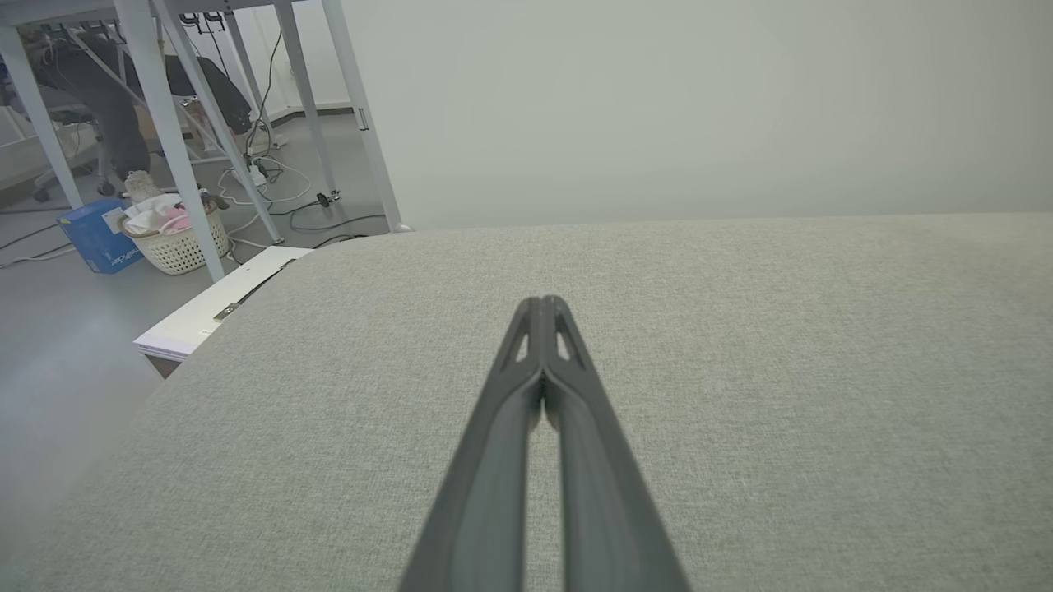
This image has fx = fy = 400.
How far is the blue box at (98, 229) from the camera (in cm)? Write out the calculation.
True size ≈ 22.7 cm
Edges: (86, 205), (118, 270)
Size in the image = √((118 − 86)² + (270 − 205)²) = 72 px
Distance from the camera = focal length × true size ÷ size in the image = 400 × 22.7 ÷ 72 = 126.1 cm
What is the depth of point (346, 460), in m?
0.241
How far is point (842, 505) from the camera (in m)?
0.193
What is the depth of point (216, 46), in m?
2.009
